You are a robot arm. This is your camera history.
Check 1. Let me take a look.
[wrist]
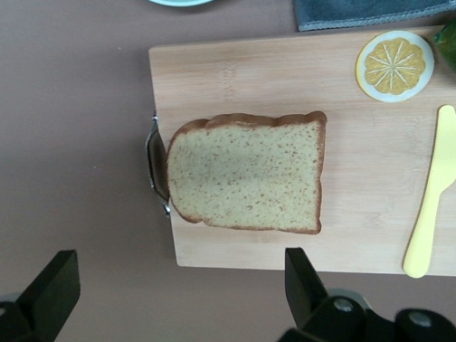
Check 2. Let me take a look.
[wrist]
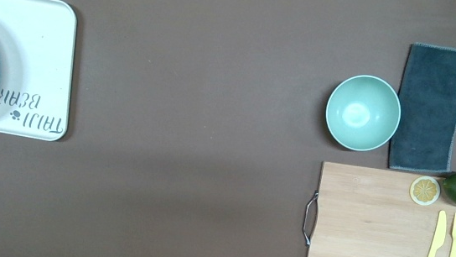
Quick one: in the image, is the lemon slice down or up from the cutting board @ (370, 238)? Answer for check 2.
Up
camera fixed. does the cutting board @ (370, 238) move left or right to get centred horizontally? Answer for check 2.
Left
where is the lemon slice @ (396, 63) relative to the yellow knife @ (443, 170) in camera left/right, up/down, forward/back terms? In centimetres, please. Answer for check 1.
Left by 5.5 cm, up by 8.9 cm, back by 2.3 cm
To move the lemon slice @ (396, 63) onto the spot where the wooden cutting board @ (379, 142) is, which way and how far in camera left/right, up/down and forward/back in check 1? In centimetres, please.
Left by 0.0 cm, down by 6.4 cm, forward by 2.6 cm
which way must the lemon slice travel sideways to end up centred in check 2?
Left
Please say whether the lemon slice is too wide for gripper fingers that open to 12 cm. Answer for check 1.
No
